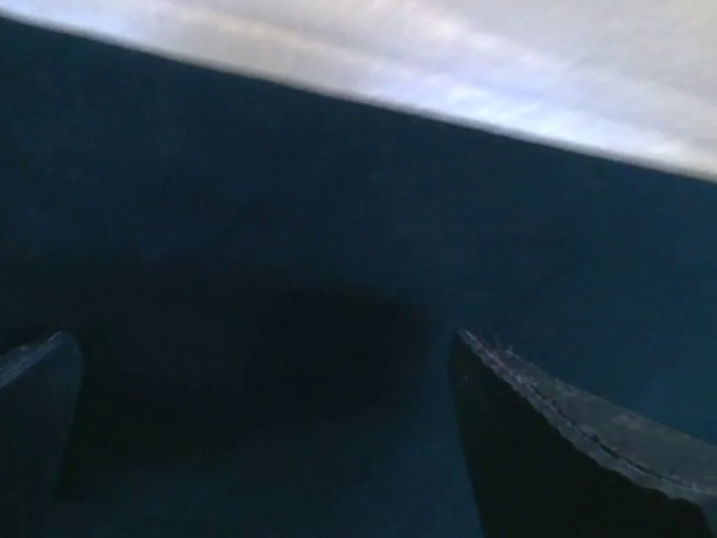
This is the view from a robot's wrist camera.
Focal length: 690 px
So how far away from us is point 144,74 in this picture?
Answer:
14.0 centimetres
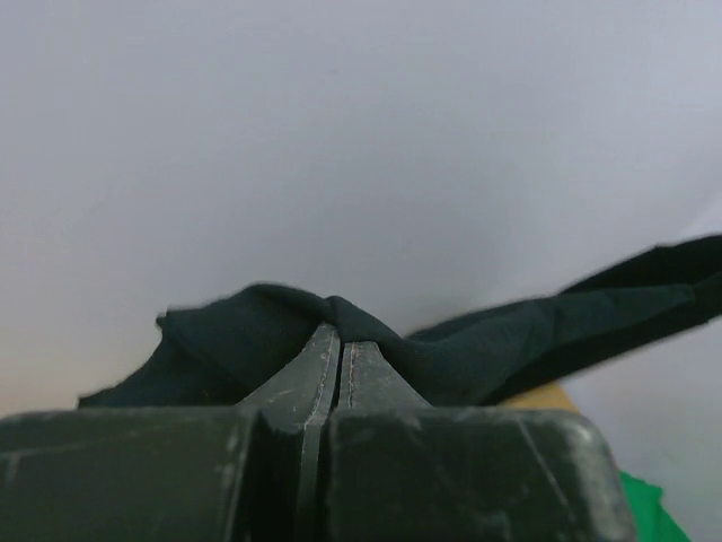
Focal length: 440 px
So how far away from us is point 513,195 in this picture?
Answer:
49.1 centimetres
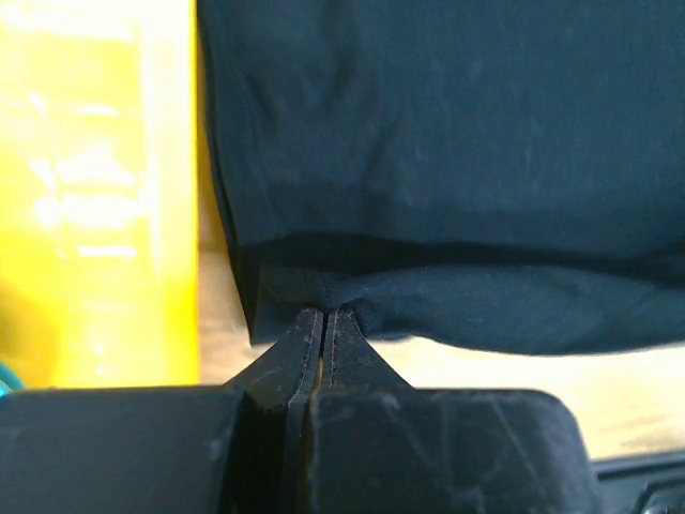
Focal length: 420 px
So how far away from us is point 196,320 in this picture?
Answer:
17.9 centimetres
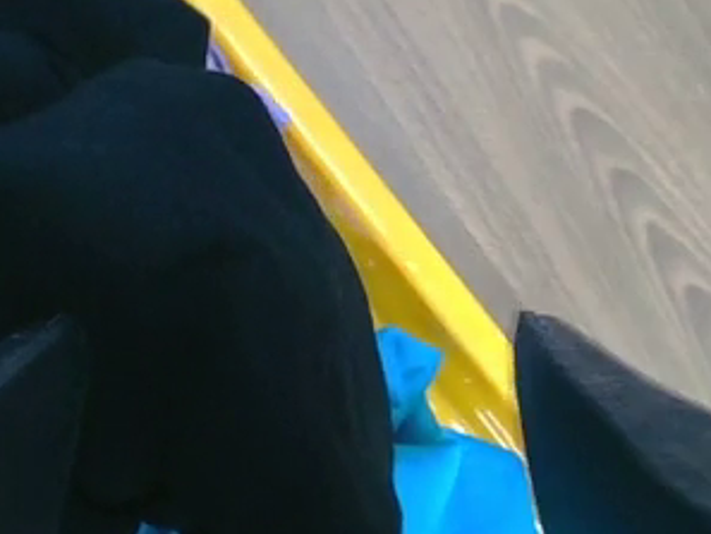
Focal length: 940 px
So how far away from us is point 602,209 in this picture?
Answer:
33.4 centimetres
